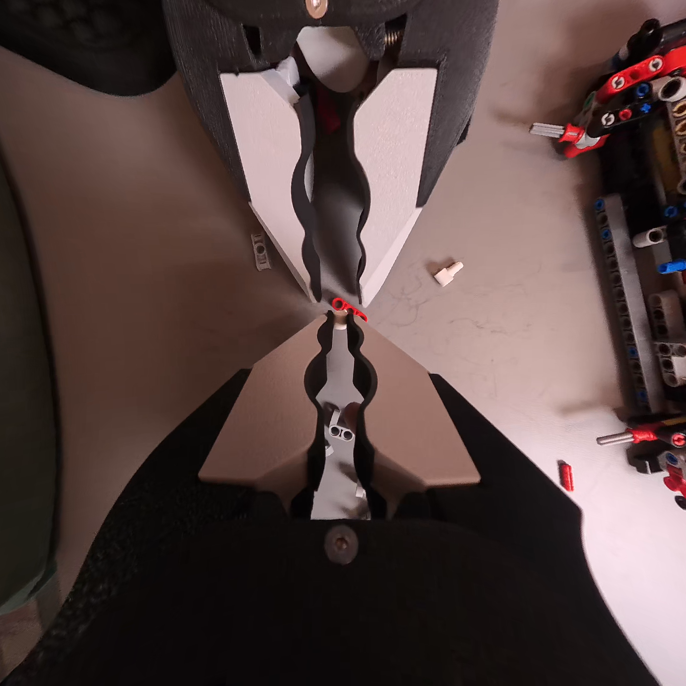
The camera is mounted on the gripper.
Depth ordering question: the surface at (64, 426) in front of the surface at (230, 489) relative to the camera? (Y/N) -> N.
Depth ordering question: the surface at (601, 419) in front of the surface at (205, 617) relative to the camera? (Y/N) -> N.
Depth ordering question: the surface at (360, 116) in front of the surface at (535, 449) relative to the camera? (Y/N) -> Y.
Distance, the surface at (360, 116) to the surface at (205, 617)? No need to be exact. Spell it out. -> Thirteen centimetres.
